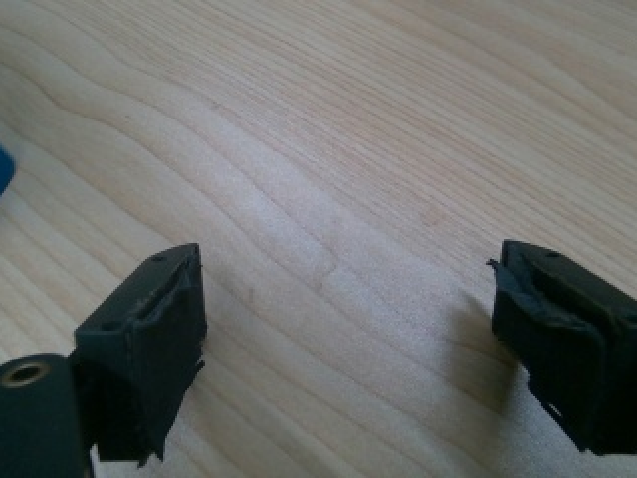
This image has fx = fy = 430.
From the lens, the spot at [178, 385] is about 7.5 cm away.
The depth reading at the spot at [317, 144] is 13.5 cm.
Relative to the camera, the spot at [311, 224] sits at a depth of 12.1 cm.
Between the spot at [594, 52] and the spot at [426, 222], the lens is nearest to the spot at [426, 222].
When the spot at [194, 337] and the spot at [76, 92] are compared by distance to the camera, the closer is the spot at [194, 337].
